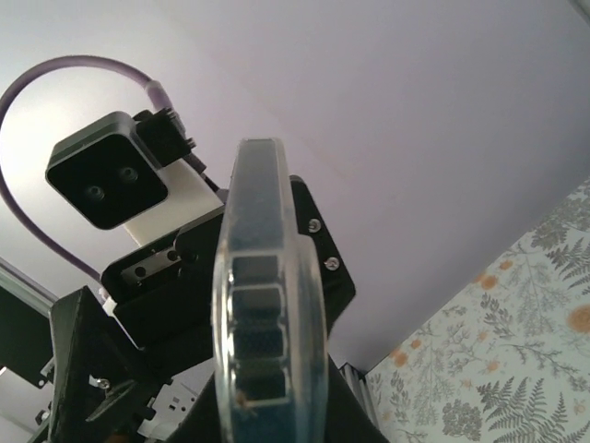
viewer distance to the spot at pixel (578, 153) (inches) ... 27.9
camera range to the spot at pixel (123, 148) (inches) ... 6.7
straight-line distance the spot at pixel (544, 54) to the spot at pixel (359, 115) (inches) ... 12.1
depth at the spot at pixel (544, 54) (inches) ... 25.9
